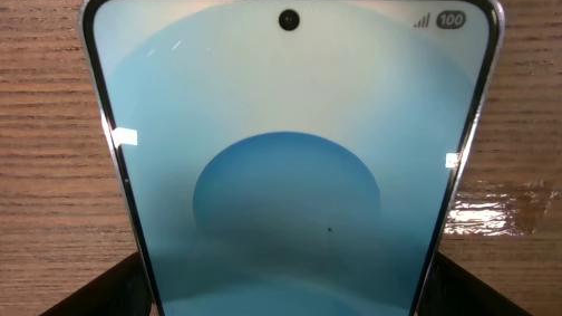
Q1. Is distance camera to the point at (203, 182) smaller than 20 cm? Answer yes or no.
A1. Yes

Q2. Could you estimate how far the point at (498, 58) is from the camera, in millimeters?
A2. 77

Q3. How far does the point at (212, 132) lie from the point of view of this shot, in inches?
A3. 3

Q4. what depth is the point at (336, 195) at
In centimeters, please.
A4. 8

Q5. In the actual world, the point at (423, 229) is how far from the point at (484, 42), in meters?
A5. 0.04

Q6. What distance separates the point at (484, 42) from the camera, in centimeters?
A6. 7

